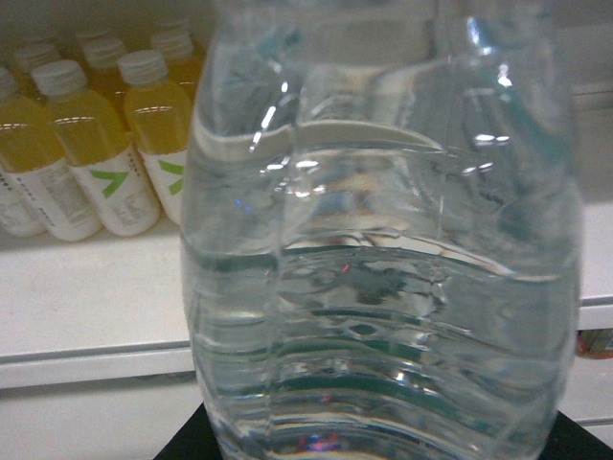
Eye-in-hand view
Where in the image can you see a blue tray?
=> I can't see the blue tray here.
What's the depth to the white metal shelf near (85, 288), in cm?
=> about 40.2 centimeters
